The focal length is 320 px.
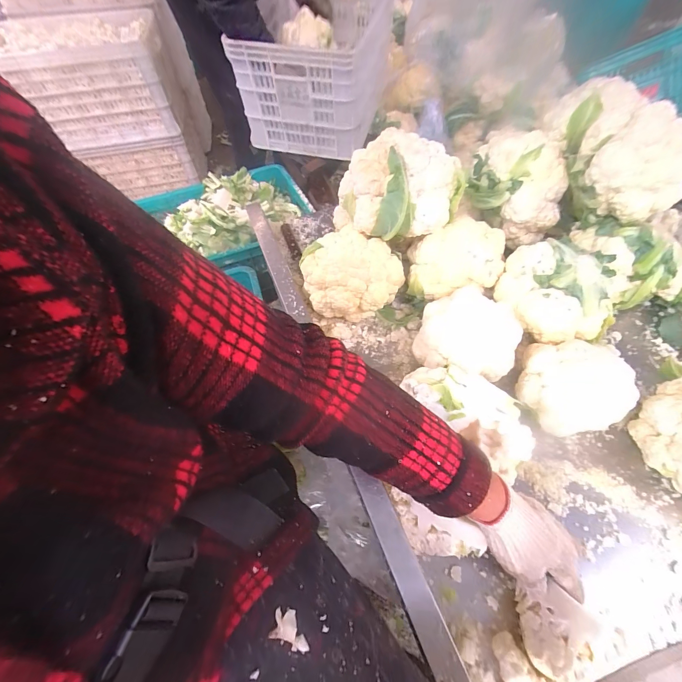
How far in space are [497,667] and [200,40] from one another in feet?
4.60

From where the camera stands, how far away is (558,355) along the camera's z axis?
456mm

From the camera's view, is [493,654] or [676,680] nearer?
[676,680]

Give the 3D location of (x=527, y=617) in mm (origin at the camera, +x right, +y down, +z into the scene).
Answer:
(208, 309, 353)

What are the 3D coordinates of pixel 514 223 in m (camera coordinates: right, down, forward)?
(0.325, -0.221, 0.593)

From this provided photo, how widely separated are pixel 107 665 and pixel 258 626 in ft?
0.53

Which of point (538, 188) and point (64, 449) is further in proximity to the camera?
point (538, 188)

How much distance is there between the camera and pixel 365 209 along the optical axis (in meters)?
0.49

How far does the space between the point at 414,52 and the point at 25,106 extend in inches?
53.81

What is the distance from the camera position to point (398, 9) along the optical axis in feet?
4.33

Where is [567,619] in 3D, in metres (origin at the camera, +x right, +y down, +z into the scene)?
(0.237, 0.291, 0.330)

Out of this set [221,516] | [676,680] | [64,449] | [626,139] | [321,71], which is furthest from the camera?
[321,71]

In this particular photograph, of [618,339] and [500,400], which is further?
[618,339]

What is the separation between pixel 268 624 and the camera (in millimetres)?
287

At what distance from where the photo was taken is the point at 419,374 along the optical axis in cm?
42.8

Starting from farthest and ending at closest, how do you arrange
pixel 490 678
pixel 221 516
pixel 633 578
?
1. pixel 633 578
2. pixel 490 678
3. pixel 221 516

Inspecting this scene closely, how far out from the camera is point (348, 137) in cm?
86.2

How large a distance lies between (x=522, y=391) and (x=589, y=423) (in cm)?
8.8

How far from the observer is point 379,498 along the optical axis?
386mm

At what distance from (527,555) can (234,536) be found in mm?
290

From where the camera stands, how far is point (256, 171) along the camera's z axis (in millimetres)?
1021

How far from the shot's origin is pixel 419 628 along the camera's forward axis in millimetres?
322

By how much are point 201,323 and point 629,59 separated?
1539 millimetres
